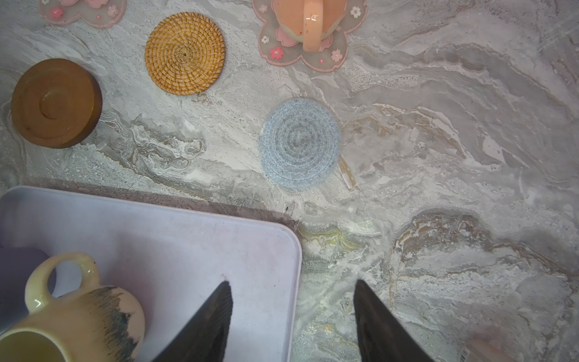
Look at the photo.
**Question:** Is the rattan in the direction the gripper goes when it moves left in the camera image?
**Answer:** yes

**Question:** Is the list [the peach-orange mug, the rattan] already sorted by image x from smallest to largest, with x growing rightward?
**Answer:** no

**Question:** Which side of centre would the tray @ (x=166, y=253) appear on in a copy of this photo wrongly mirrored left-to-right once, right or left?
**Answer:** right

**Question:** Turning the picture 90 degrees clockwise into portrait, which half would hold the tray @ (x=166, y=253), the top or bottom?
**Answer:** top

